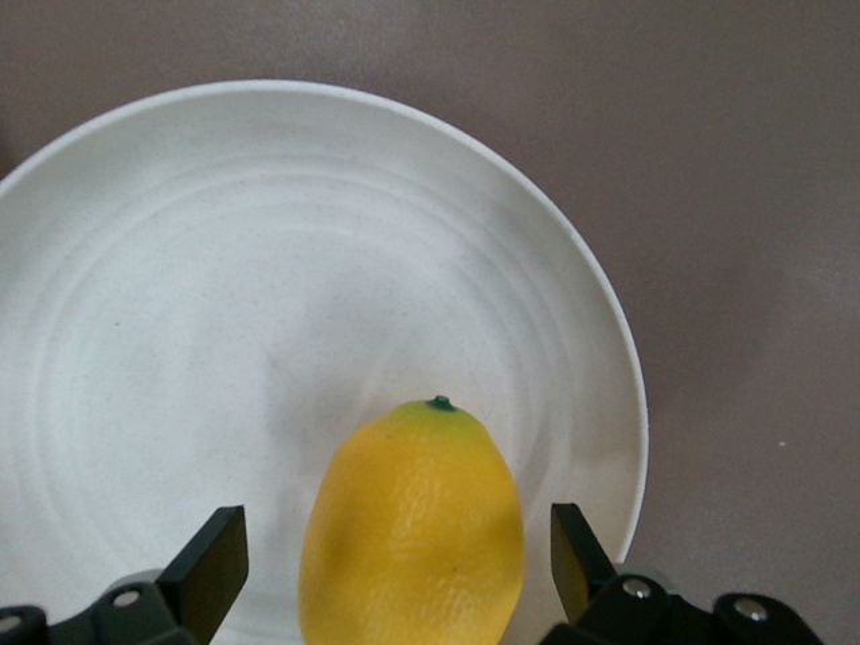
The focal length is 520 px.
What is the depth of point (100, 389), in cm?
16.4
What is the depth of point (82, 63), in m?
0.159
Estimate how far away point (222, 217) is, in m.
0.155
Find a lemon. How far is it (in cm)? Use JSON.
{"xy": [413, 556], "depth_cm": 12.3}
